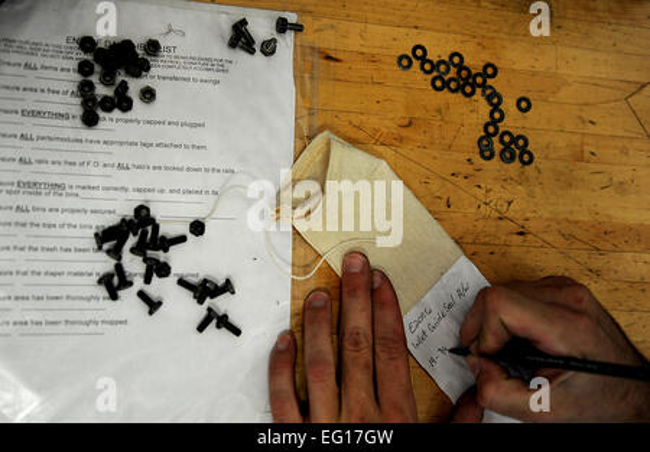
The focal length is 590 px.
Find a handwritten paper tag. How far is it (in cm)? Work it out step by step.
Location: (445, 327)
Edges: (441, 389), (458, 259)
Size in pixels = √((458 − 441)² + (389 − 259)²) = 131 px
Actual size ≈ 7.5 cm
Distance = focal length × actual size ÷ size in pixels = 590 × 7.5 ÷ 131 = 33.8 cm
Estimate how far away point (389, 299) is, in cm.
33.1
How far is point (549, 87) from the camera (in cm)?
35.8
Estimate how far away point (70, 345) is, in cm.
30.5
